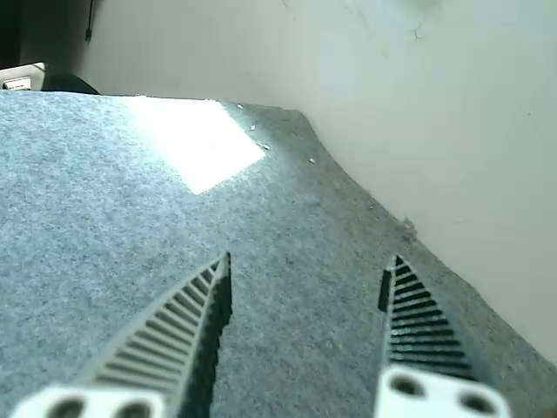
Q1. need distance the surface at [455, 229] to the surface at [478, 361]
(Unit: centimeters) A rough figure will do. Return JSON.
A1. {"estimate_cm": 45}

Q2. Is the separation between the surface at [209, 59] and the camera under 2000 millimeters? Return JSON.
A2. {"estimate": true}

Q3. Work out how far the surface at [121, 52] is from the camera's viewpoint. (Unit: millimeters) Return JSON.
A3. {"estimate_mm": 1123}

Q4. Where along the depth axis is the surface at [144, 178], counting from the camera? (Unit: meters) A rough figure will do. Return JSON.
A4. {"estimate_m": 0.38}

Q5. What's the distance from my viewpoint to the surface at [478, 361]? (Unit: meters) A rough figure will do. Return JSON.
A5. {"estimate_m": 0.08}

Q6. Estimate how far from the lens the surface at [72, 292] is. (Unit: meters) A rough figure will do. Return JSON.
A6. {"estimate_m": 0.26}

